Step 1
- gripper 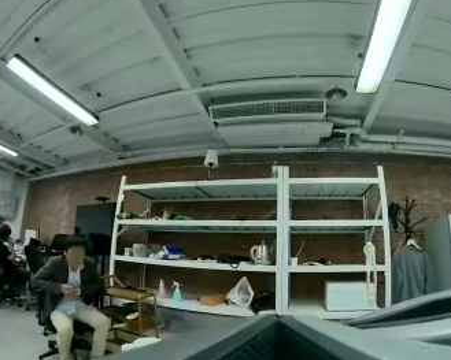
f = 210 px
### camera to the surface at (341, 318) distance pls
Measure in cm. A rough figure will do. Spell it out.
One hundred twenty-eight centimetres.

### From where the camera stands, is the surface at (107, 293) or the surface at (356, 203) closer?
The surface at (107, 293).

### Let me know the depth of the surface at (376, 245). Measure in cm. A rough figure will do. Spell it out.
One hundred eighty-five centimetres.

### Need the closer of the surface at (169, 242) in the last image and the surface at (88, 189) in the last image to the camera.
The surface at (169, 242) in the last image.

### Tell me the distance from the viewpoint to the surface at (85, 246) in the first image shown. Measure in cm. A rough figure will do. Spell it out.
Two hundred sixty-six centimetres.

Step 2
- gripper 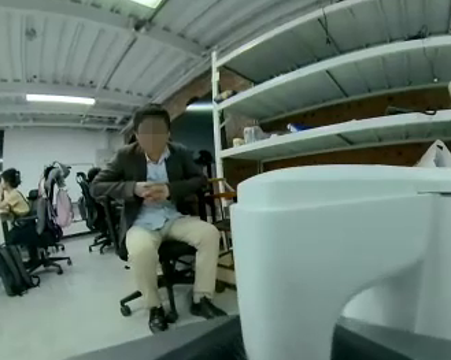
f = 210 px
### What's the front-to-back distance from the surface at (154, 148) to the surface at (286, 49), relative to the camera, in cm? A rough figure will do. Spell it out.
Forty-four centimetres.

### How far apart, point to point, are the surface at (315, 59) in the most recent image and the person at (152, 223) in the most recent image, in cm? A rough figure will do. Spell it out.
One hundred eighty-six centimetres.

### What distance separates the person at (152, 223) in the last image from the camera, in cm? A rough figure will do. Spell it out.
One hundred twelve centimetres.

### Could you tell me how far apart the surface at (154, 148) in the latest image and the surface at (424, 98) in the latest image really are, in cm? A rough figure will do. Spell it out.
One hundred eighty-seven centimetres.

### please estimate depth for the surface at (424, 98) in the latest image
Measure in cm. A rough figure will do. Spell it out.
One hundred seven centimetres.

